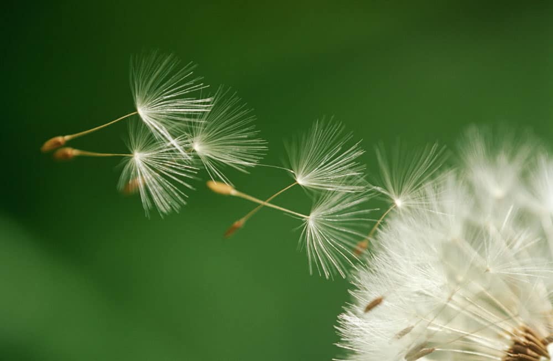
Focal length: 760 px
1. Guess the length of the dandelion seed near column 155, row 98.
~1.9cm
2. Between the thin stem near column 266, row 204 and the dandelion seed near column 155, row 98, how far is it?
~1.9cm
